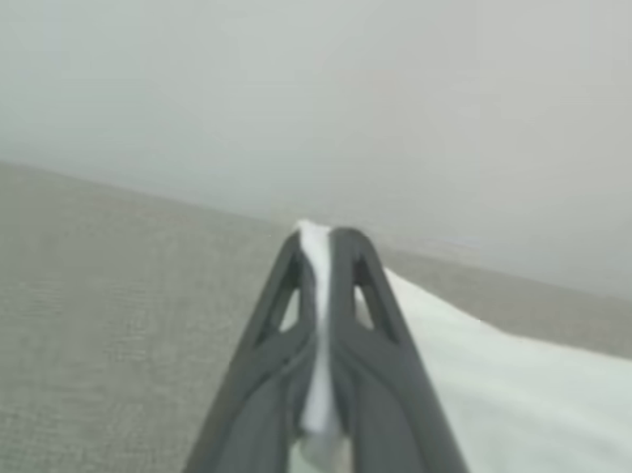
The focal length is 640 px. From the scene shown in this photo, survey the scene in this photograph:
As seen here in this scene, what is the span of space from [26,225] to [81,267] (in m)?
0.047

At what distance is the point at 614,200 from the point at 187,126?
1.421ft

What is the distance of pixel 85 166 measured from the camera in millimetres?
578

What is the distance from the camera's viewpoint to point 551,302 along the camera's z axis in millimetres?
468

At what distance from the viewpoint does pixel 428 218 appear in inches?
25.08

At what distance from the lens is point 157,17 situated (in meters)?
0.523

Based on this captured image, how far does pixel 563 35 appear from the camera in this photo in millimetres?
555

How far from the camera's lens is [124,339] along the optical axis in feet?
0.918

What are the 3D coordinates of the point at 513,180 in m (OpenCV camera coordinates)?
(0.198, -0.055, 0.621)

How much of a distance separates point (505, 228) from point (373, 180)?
0.152m

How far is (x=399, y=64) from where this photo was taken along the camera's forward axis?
0.558 m

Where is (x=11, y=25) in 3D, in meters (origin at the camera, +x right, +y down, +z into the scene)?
(-0.252, -0.176, 0.516)

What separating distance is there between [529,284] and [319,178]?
220mm

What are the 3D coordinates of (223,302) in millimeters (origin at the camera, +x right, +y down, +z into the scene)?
(-47, 35, 328)

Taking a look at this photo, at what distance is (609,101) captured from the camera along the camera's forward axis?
587 mm

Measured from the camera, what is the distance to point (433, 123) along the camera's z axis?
0.587 m

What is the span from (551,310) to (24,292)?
0.348 m
